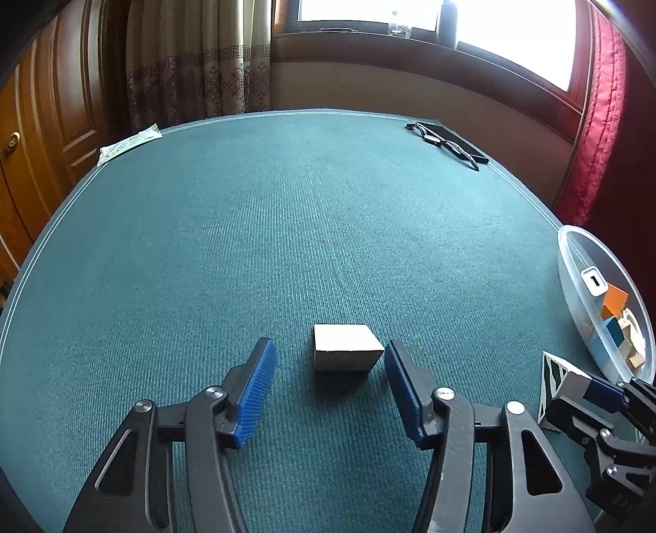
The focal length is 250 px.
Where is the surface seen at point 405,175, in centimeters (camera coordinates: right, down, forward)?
(9.0, -11.7, 26.4)

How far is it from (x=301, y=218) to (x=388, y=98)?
667mm

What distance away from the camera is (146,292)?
13.9 centimetres

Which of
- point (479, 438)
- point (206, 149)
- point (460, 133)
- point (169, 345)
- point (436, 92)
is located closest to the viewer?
point (479, 438)

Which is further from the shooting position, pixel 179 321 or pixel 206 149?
pixel 206 149

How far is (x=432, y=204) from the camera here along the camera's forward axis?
229mm

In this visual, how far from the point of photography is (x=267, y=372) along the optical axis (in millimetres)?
105

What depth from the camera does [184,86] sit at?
23.55 inches

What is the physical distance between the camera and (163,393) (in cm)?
10.0

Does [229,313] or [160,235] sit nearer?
[229,313]

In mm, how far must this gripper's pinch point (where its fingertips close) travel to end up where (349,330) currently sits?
17

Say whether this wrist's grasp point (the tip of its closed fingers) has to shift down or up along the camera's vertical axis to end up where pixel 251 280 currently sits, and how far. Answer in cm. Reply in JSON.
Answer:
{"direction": "up", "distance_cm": 3.3}

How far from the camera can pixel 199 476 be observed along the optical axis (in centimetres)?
4.0

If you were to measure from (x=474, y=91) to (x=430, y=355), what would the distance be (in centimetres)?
75.3

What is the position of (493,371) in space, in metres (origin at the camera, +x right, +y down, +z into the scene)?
(0.100, 0.057, 0.121)

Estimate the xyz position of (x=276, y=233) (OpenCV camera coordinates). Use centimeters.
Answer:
(-3.8, -3.2, 18.3)

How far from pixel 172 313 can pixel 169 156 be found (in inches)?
11.13

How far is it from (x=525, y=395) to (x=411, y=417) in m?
0.106

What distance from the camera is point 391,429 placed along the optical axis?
102 millimetres

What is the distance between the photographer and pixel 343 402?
110mm

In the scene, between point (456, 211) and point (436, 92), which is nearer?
point (456, 211)

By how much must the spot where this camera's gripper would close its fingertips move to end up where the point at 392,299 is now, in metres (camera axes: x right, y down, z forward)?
(0.040, -0.021, 0.021)

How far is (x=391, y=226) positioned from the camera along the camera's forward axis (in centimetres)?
19.8

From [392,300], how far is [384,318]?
0.015 meters

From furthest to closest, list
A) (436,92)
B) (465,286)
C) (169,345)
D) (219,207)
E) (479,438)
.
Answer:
1. (436,92)
2. (219,207)
3. (465,286)
4. (169,345)
5. (479,438)

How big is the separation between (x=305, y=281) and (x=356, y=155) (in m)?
0.209

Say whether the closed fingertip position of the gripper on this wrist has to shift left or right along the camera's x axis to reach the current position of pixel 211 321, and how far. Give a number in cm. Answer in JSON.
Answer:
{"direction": "left", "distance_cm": 6.6}
